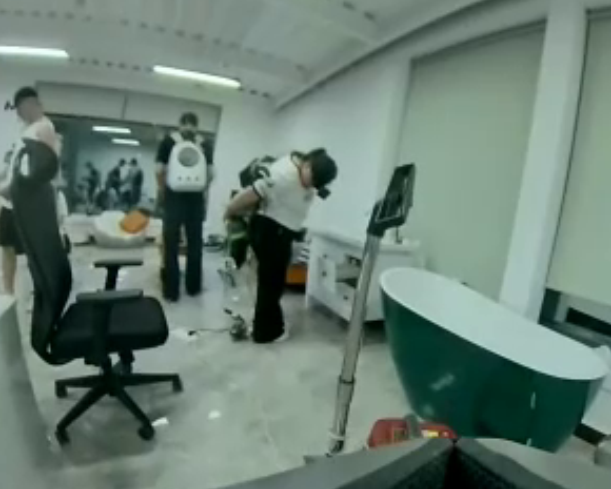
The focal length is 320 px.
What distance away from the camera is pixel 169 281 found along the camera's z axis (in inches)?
120.64

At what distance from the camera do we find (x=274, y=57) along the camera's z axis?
4426 mm

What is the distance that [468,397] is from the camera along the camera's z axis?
1147 mm

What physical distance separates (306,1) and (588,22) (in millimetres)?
2308

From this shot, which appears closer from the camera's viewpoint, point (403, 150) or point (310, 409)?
point (310, 409)

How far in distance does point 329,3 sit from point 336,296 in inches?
103.93

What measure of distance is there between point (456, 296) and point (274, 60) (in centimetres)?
417.6

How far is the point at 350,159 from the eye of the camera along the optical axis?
11.428ft

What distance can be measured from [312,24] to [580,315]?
381.8 cm

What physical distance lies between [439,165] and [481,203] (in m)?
0.585

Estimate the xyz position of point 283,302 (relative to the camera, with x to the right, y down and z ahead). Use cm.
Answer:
(-22.8, 56.0, 325.2)

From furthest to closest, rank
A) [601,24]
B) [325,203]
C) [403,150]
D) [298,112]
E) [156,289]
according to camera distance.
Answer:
[298,112]
[325,203]
[156,289]
[403,150]
[601,24]

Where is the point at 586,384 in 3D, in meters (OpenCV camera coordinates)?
(0.996, 0.531, 0.786)

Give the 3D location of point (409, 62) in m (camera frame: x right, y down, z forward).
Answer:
(0.876, -1.821, 2.864)

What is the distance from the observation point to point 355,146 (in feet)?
11.248

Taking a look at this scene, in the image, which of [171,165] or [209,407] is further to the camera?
[171,165]

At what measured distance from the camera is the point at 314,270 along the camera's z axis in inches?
115.06

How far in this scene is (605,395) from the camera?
939 millimetres

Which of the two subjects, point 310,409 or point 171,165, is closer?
point 310,409

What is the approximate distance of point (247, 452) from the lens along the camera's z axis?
4.029ft

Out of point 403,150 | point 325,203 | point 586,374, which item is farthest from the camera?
point 325,203

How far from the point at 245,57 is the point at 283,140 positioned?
61.89 inches

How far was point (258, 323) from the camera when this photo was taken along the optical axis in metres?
2.306
